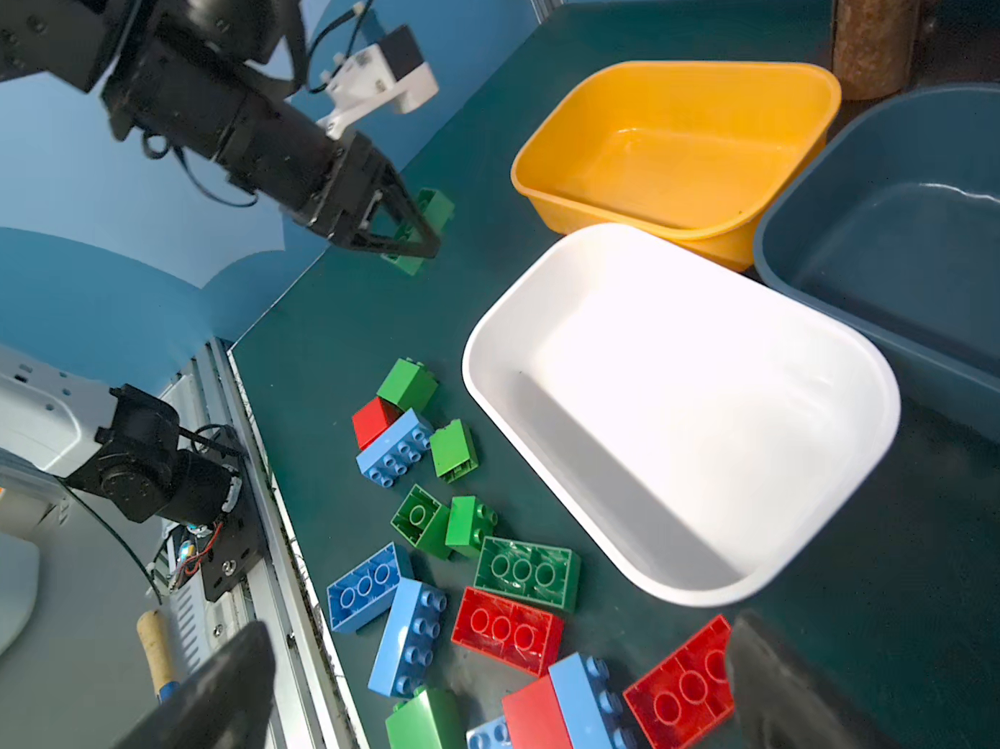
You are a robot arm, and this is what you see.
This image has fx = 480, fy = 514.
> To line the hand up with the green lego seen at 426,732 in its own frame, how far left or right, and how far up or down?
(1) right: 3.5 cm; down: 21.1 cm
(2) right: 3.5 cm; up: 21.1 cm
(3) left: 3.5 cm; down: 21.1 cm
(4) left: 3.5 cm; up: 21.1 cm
3
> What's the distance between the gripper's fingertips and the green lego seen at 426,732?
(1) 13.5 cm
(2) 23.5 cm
2
